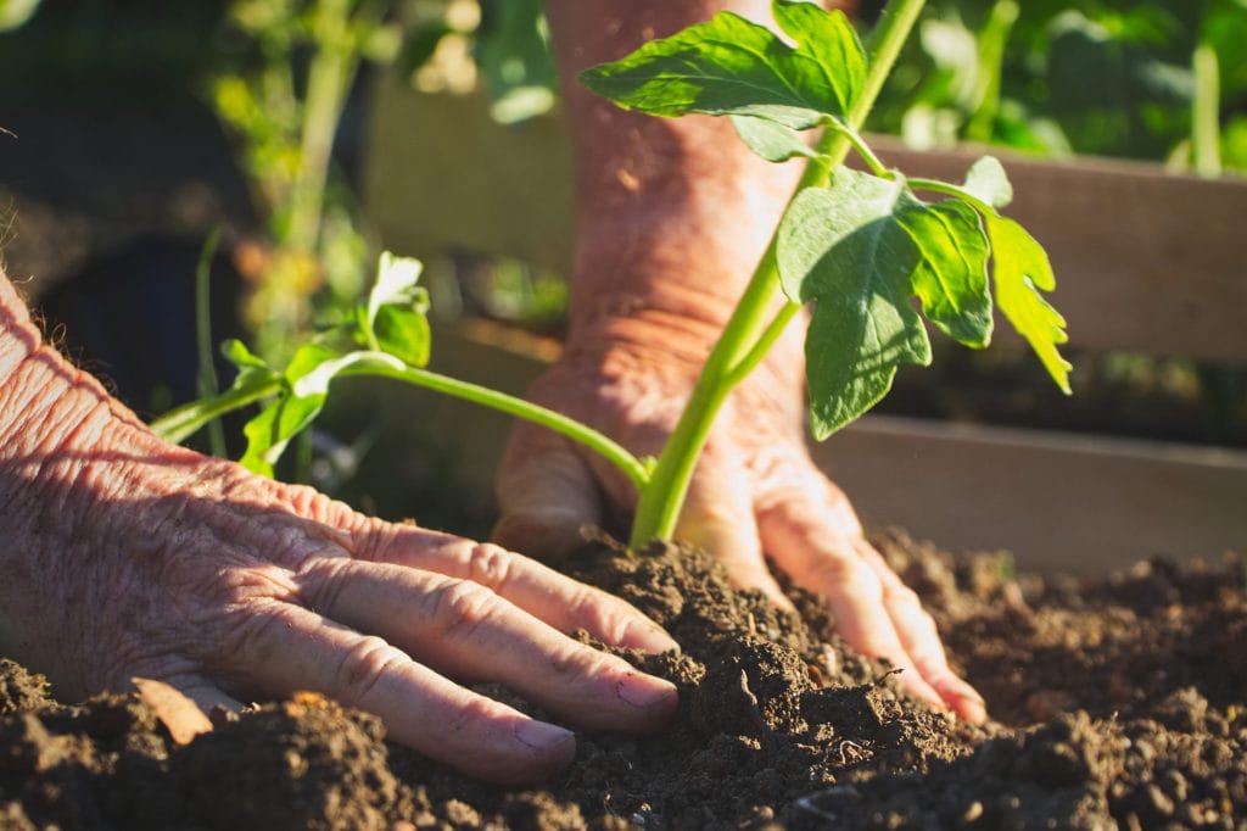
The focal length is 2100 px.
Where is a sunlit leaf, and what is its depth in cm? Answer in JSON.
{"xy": [1027, 296], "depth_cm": 52.8}
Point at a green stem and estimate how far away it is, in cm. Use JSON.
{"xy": [417, 378], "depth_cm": 57.6}
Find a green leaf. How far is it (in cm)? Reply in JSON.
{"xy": [851, 294], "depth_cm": 50.6}
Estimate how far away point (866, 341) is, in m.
0.505
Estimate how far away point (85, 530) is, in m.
0.540
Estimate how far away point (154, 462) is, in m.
0.557
